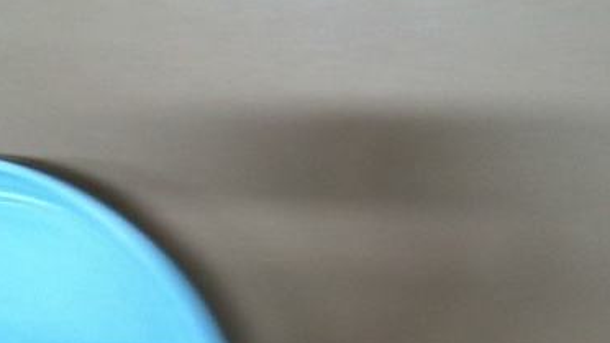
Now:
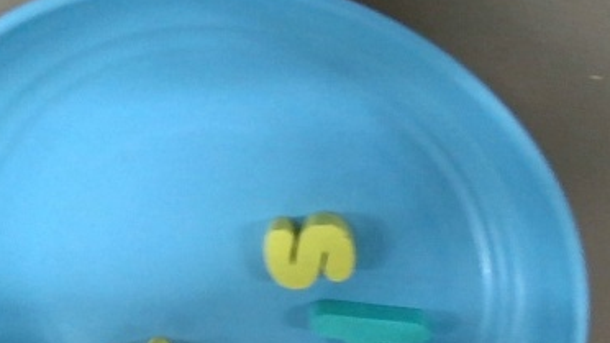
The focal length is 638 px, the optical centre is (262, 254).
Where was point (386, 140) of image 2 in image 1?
[118, 283]
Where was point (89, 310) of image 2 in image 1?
out of view
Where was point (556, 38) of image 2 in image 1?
[241, 233]
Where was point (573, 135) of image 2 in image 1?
[256, 300]
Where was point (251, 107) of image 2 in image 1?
[33, 246]
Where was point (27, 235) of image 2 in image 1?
out of view
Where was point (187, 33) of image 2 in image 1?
out of view
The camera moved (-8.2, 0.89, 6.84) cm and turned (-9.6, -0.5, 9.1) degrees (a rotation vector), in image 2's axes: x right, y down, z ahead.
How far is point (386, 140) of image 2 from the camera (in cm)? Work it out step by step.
Match in image 1: (118, 283)
Lens distortion: small
Corrected for the turn = (118, 283) rotated by (9.6, 0.5, -9.1) degrees = (121, 198)
Shift in x = 121 - 386 = -265 px
Pixels from centre = 121 - 262 = -141 px
Depth = (focal length * move right - pixels from centre * move ahead) / shift = (638 * (-8.2) - (-141) * 6.84) / (-265) = (-5231.6 - (-964.44)) / (-265) = -4267.16 / (-265) = 16.1 cm
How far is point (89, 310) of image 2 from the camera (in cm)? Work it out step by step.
Match in image 1: out of view, so can't triangulate
Depth ~ 19.7 cm
